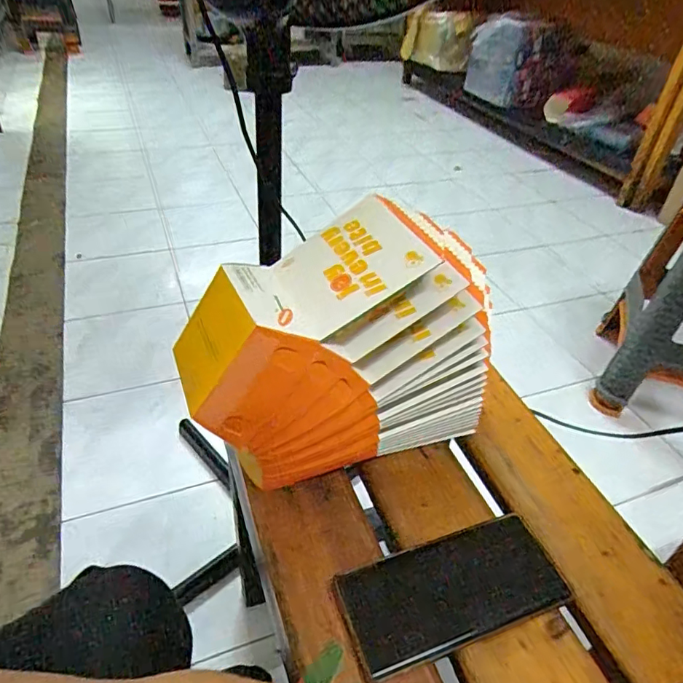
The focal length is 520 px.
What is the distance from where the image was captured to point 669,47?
7.459 ft

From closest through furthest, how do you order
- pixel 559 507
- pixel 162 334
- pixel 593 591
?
1. pixel 593 591
2. pixel 559 507
3. pixel 162 334

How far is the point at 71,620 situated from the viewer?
0.348m

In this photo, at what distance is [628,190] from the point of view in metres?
2.349

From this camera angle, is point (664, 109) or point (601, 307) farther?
point (664, 109)

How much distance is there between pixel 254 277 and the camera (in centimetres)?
41.1

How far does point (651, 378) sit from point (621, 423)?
0.437 ft

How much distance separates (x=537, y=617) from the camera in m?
0.383

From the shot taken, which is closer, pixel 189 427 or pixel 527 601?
pixel 527 601

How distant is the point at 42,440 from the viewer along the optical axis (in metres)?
1.091

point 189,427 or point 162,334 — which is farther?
point 162,334

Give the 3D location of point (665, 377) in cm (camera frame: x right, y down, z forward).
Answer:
(72.5, 8.1, 116.4)

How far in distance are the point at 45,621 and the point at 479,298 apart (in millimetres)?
382

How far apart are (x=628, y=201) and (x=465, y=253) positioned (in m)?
2.374

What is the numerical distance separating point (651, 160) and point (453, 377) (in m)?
2.301

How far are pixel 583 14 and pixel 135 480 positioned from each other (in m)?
2.663

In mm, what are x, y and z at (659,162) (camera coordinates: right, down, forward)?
(1356, -762, 2221)

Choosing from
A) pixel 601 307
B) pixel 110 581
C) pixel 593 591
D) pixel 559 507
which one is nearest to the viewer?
pixel 110 581

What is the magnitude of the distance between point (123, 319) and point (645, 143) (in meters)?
2.167

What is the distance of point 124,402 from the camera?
3.902 feet

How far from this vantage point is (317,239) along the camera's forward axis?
448 millimetres

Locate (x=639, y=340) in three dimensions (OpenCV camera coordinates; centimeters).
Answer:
(66.2, -0.2, 115.6)

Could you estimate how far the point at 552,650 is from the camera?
36.7cm
